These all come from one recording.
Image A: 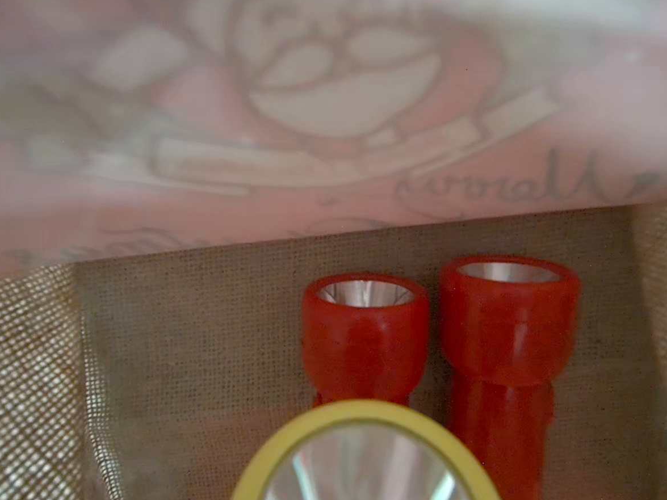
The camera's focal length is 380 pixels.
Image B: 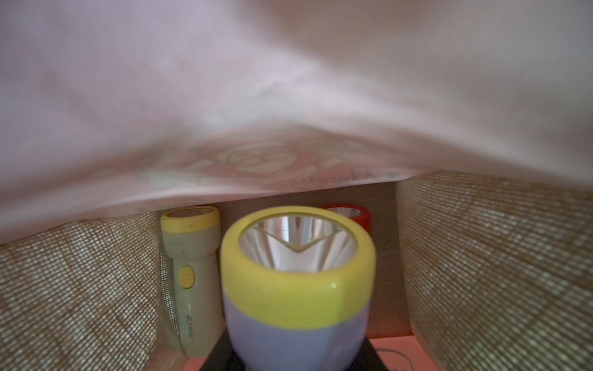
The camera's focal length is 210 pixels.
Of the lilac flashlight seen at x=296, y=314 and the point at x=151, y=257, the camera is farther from the point at x=151, y=257.
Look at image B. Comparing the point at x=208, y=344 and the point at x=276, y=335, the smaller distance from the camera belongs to the point at x=276, y=335.
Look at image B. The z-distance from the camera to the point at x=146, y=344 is 13.3 centimetres.
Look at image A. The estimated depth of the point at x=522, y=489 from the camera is 13.1 centimetres.
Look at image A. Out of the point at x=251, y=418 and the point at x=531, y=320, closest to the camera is the point at x=531, y=320.
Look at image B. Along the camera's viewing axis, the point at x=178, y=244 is 16.3 centimetres out.
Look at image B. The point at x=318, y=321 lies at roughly 5.1 centimetres from the camera.
